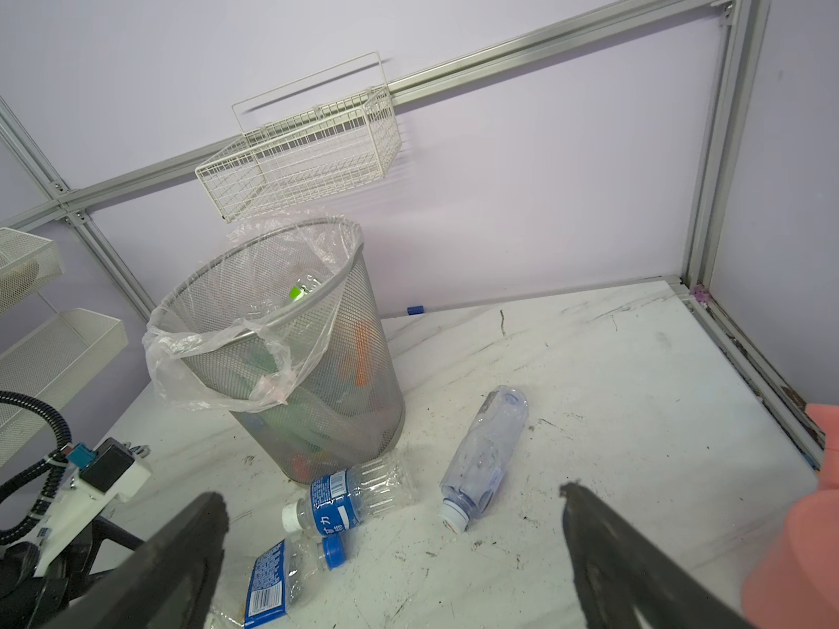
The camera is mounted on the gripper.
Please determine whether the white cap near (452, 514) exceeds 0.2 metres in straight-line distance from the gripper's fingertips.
yes
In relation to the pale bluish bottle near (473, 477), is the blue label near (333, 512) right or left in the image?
left
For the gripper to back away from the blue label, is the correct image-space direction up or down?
up
